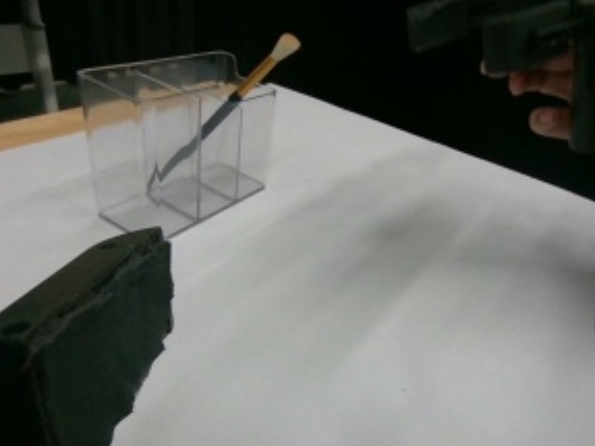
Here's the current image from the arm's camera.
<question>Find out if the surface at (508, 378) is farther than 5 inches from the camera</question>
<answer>yes</answer>
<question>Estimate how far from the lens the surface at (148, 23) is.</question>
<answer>About 2.439 metres.</answer>
